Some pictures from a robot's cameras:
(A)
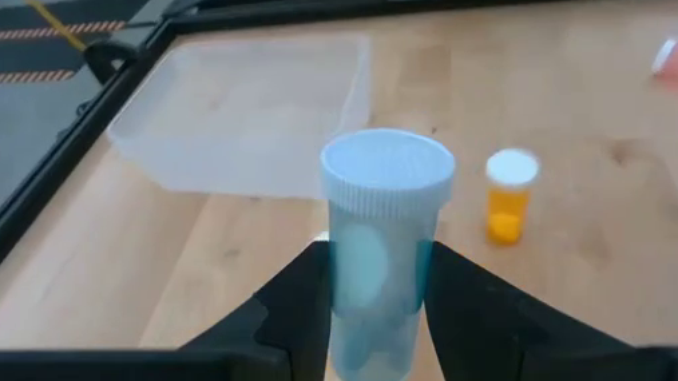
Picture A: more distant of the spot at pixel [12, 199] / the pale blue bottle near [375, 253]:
The spot at pixel [12, 199]
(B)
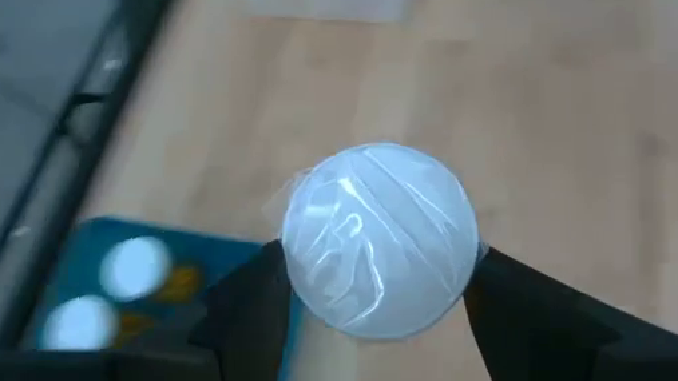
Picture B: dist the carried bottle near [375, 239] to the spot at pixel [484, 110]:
31.2 centimetres
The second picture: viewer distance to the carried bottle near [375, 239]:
9.8 centimetres
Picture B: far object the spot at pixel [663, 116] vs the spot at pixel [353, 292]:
The spot at pixel [663, 116]
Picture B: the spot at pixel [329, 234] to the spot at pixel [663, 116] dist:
35.9 centimetres
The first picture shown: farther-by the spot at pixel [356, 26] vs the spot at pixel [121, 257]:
15.5 centimetres
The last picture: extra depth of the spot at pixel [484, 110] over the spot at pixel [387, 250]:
27.8 centimetres
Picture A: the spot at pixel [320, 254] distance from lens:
9.6 centimetres
